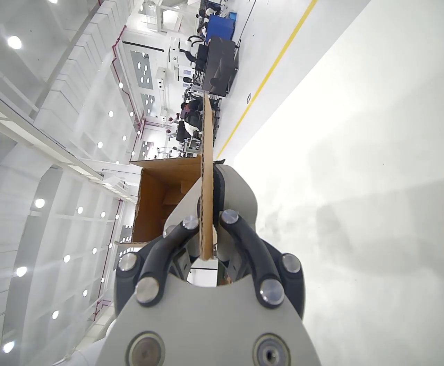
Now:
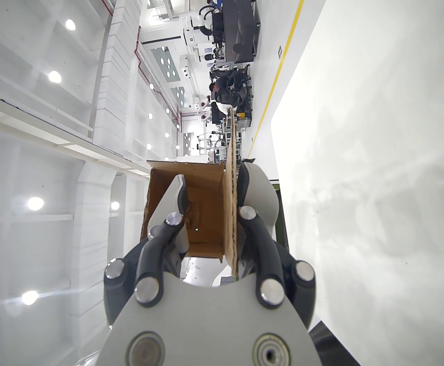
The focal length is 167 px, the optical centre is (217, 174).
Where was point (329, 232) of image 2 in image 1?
hidden
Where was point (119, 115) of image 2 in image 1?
[75, 103]
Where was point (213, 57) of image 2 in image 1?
[191, 81]
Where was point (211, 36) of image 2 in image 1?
[193, 62]
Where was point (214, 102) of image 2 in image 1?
[182, 121]
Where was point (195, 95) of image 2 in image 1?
[164, 108]
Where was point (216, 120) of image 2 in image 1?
[180, 138]
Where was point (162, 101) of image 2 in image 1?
[128, 103]
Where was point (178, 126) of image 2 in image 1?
[139, 132]
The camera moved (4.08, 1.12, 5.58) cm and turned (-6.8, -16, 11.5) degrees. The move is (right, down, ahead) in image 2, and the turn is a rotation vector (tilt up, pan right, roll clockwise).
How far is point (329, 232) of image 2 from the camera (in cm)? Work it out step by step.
In image 1: hidden, so can't triangulate
Estimated depth ≈ 31.4 cm
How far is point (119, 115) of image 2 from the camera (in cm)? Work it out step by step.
In image 1: (75, 103)
Lens distortion: too large to triangulate
Estimated depth ≈ 464.1 cm
